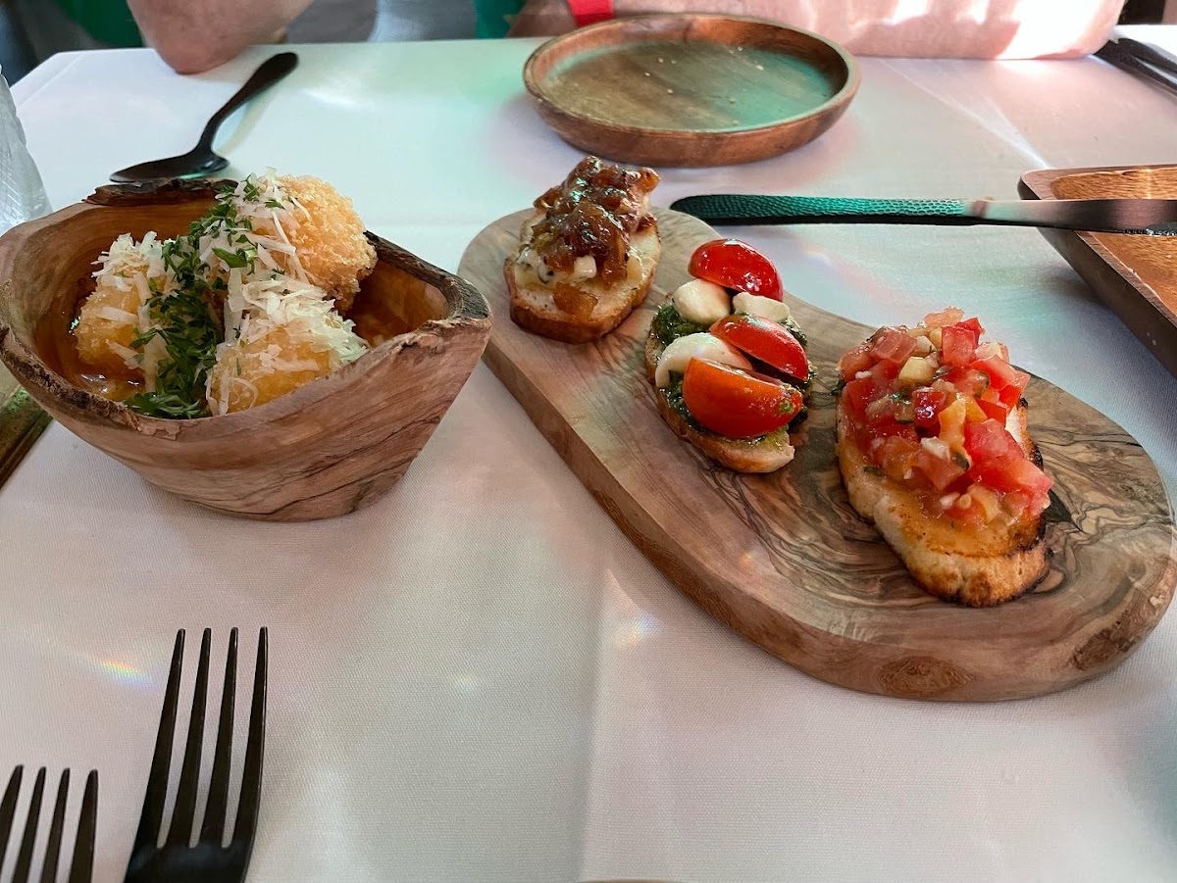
[INFO] front-most of the shallow wooden dish near (x=690, y=89), the cherry tomato half near (x=737, y=400): The cherry tomato half
[INFO] closer to viewer the black spoon vs the fried arancini ball near (x=279, y=345): The fried arancini ball
[INFO] nearest to cam (point (x=857, y=153)|point (x=533, y=683)): Point (x=533, y=683)
[INFO] depth reading for point (x=753, y=480): 31.8 cm
[INFO] the toasted bread slice near (x=943, y=542) z-depth: 28.8 cm
[INFO] estimated 3D distance, the toasted bread slice near (x=943, y=542) to the fried arancini ball near (x=279, y=345): 20.1 cm
